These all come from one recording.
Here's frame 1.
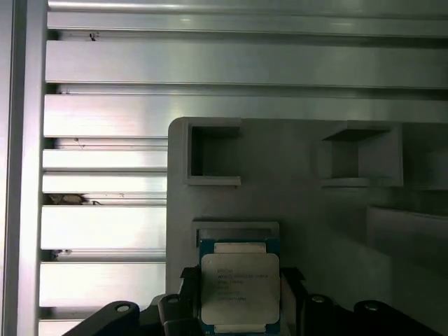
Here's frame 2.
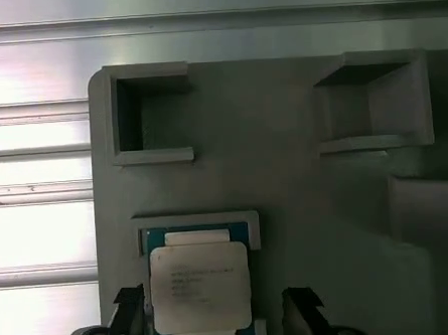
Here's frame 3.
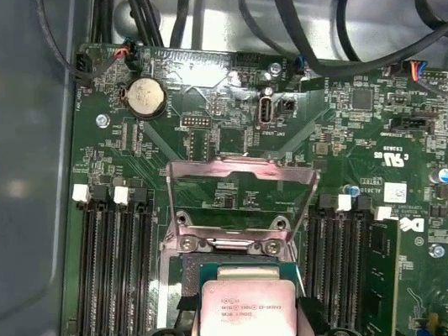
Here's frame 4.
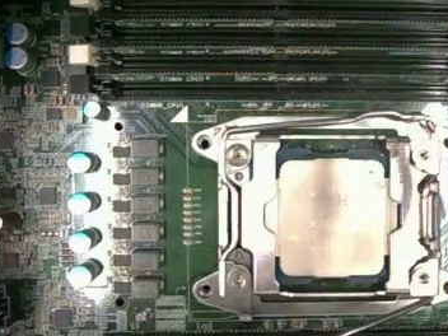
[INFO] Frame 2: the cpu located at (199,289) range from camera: 17.5 cm.
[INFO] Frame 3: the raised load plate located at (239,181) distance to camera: 18.9 cm.
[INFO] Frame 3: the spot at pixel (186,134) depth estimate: 18.9 cm.
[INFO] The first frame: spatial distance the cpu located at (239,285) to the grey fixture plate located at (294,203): 7.4 cm.
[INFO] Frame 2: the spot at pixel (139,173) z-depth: 18.5 cm.
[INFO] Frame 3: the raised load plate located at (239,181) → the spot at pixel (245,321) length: 7.6 cm.
